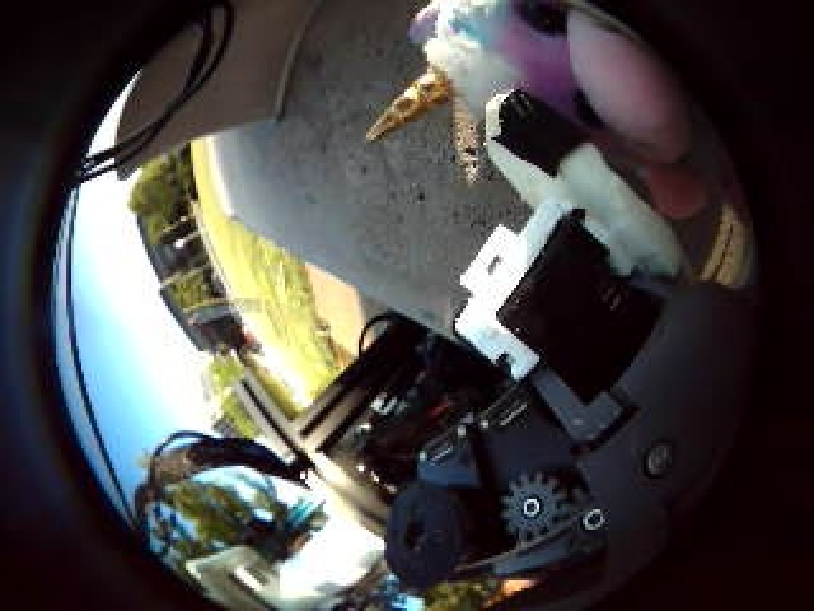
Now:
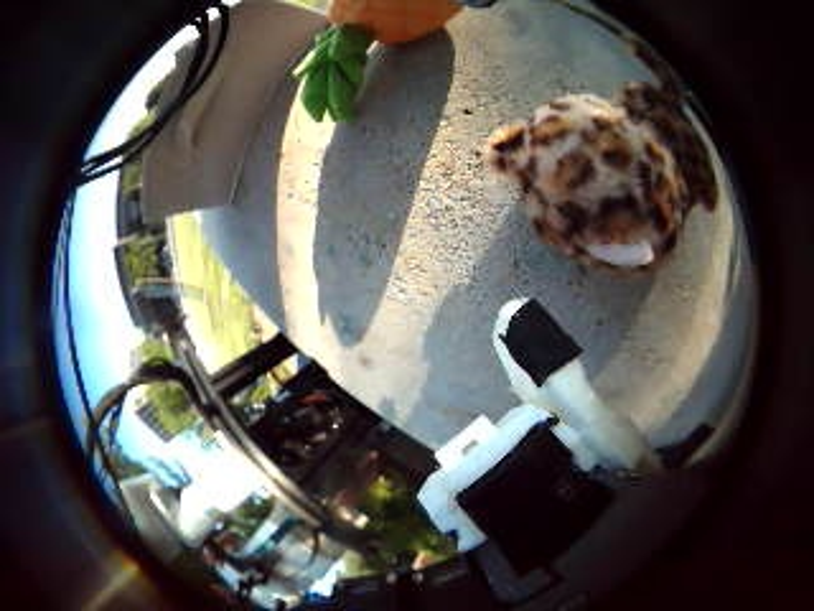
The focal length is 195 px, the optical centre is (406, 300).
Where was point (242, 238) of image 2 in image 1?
[314, 160]
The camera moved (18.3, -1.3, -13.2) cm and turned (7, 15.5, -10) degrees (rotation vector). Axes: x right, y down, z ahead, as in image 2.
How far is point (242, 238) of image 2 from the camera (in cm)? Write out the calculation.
Match in image 1: (314, 160)
Lens distortion: too large to triangulate
Depth ≈ 25.6 cm
